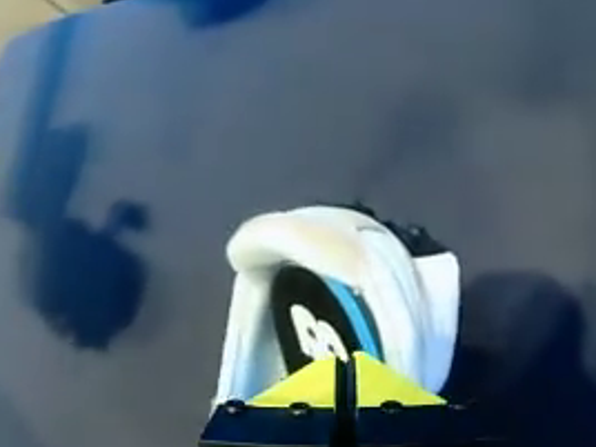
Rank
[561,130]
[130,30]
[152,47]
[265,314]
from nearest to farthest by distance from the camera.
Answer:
[265,314], [561,130], [152,47], [130,30]

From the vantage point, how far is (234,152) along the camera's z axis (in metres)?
0.351

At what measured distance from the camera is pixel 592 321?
0.203 metres

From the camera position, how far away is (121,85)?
461mm

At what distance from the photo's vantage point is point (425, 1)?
303mm

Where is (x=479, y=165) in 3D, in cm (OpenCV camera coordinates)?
(10.4, -3.2, 25.6)

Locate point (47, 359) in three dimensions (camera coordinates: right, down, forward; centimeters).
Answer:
(-25.1, 14.0, 41.1)

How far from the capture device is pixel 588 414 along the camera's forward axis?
0.192 meters

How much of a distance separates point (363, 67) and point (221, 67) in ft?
0.451

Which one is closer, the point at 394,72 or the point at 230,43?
the point at 394,72

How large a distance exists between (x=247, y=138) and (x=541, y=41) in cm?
22.0

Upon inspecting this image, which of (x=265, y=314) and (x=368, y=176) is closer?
(x=265, y=314)

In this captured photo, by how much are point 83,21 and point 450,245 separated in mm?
582

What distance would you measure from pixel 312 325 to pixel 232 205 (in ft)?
0.555

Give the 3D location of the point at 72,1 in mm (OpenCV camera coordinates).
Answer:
(-1097, -1006, 1858)

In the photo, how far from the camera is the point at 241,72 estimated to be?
0.373 metres

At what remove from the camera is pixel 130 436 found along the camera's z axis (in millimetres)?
334

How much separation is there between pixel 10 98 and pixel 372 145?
633 millimetres

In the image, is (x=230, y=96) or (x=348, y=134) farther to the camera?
(x=230, y=96)

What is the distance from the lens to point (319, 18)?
1.140 feet

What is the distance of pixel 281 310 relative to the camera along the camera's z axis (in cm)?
20.1

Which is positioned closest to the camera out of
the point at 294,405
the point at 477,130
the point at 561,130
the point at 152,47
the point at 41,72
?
the point at 294,405

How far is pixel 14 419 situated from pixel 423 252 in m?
0.471
